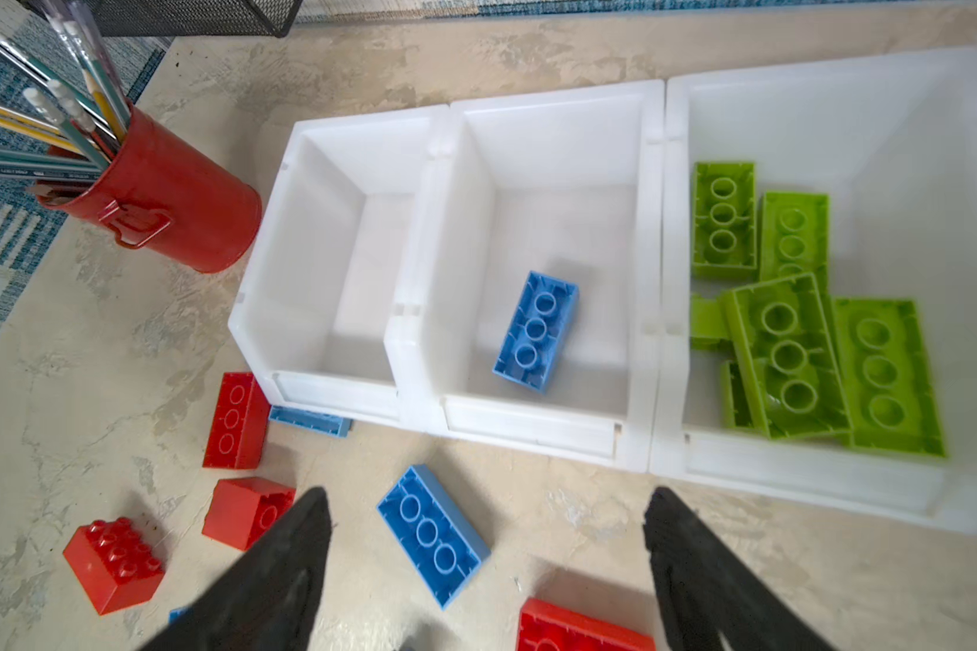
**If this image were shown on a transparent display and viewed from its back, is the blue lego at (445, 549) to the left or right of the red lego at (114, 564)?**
Left

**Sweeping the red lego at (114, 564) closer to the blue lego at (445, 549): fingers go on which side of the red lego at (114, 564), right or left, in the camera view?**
Left

